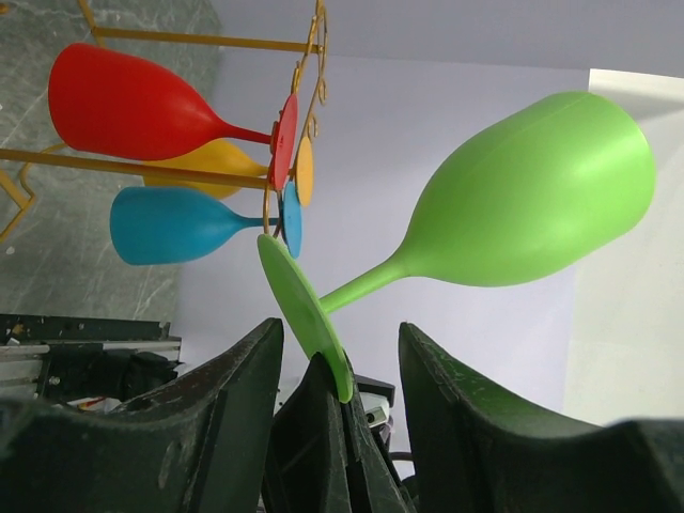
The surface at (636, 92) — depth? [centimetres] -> About 98.5 cm
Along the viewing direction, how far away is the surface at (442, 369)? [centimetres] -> About 9.8 cm
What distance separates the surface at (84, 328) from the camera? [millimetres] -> About 634 mm
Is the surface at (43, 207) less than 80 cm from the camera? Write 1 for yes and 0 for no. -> 1
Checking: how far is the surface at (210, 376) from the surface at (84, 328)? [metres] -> About 0.663 m
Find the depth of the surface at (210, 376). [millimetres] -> About 86 mm
